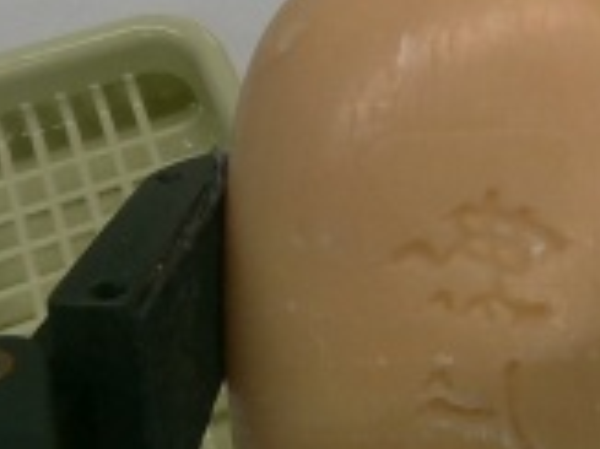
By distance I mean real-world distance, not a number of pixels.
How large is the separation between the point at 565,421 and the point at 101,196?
5.93 inches

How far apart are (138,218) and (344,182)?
0.022m

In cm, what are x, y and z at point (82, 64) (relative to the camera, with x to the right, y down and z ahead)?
(-5.4, -4.1, 20.6)

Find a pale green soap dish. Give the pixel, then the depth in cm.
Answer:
(34, 182), 20.4 cm

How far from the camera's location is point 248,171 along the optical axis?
0.282 ft

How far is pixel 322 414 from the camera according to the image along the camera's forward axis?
0.078 metres

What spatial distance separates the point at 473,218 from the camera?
0.075 meters

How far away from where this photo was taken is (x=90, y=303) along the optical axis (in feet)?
0.227

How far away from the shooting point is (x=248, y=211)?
8.5 cm

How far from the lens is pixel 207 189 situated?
3.58 inches

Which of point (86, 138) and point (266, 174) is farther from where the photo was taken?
point (86, 138)

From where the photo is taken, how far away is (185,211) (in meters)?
0.085

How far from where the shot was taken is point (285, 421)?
0.265 ft

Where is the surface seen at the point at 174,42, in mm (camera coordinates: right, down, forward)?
(-32, -47, 206)

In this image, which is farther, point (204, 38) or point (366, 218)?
point (204, 38)

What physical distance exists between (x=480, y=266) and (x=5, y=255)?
0.147m

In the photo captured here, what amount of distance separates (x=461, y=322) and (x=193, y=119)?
0.482 feet
